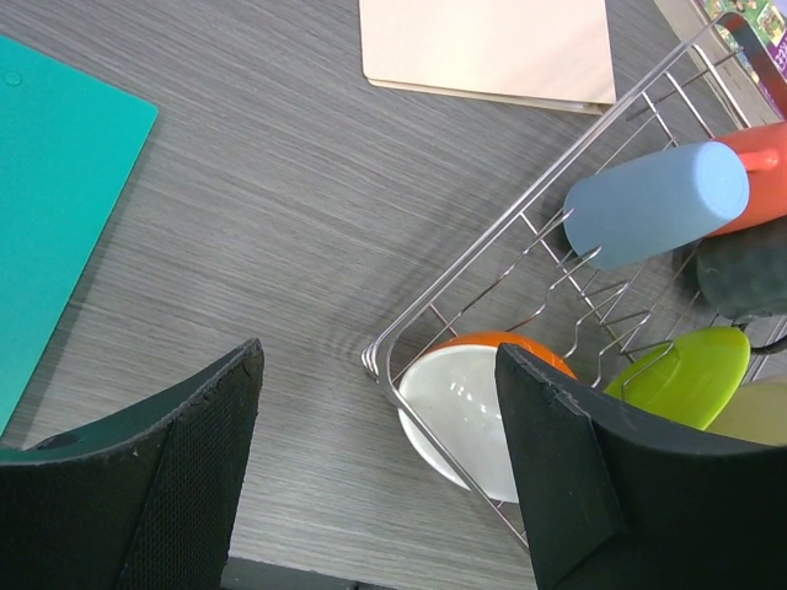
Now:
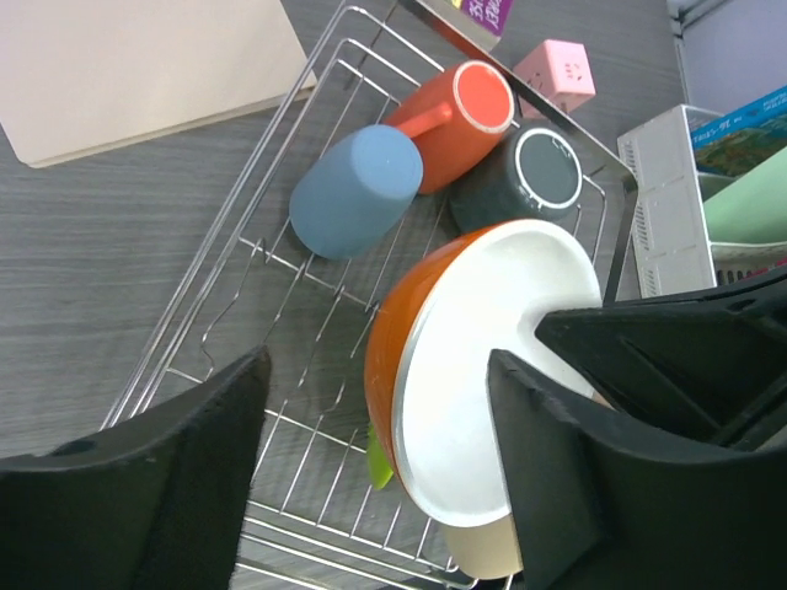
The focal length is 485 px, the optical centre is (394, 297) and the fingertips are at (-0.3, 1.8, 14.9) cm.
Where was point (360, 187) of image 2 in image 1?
[691, 195]
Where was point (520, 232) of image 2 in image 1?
out of view
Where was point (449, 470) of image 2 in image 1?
out of view
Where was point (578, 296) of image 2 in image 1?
out of view
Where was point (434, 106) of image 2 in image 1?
[756, 151]
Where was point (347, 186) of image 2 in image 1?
[674, 191]
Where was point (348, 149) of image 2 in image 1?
[690, 157]
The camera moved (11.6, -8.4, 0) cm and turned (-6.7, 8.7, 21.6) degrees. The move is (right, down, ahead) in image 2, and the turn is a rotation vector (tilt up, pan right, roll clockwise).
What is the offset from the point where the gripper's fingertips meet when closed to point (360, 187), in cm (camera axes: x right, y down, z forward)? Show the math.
Same point in image 1: (691, 195)
Lens distortion: small
With the camera's turn undone = (691, 195) rotated by (6.7, -8.7, -21.6) degrees = (544, 57)
Shift in x = 544 - 360 = 184 px
Pixels from centre = 544 - 394 = 150 px
Depth = (focal length * move right - pixels from centre * move ahead) / shift = (485 * 11.6 - 150 * 0) / 184 = (5626 - 0) / 184 = 5626 / 184 = 30.6 cm
Right of the camera = (x - centre x) * depth / focal length = (360 - 394) * 30.6 / 485 = -2.1 cm
Down from the camera = (y - centre y) * depth / focal length = (187 - 297) * 30.6 / 485 = -6.9 cm
Offset = (right, down, depth) - fingertips = (-2.1, -6.9, 30.6) - (-0.3, 1.8, 14.9) = (-1.8, -8.7, 15.7) cm
Between the fingers? no
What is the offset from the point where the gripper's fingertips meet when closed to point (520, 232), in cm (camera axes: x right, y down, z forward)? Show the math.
Same point in image 1: out of view, so can't triangulate
Estimated depth: about 17.6 cm
Right of the camera = (x - centre x) * depth / focal length = (520 - 394) * 17.6 / 485 = 4.6 cm
Down from the camera = (y - centre y) * depth / focal length = (232 - 297) * 17.6 / 485 = -2.4 cm
Offset = (right, down, depth) - fingertips = (4.6, -2.4, 17.6) - (-0.3, 1.8, 14.9) = (4.9, -4.2, 2.7) cm
Between the fingers? no
